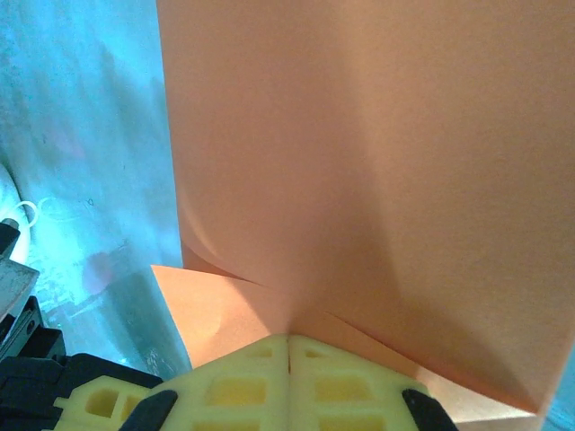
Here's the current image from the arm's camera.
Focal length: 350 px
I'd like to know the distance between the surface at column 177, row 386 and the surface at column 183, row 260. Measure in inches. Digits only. 2.3
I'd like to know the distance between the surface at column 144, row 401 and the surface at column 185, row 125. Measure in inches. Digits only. 2.7
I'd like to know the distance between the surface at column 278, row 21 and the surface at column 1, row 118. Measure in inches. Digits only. 10.3
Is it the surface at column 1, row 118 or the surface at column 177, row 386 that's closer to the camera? surface at column 177, row 386
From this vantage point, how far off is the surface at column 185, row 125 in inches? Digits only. 3.9
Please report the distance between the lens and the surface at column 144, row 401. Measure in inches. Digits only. 2.4
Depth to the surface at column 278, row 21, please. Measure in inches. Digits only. 2.7
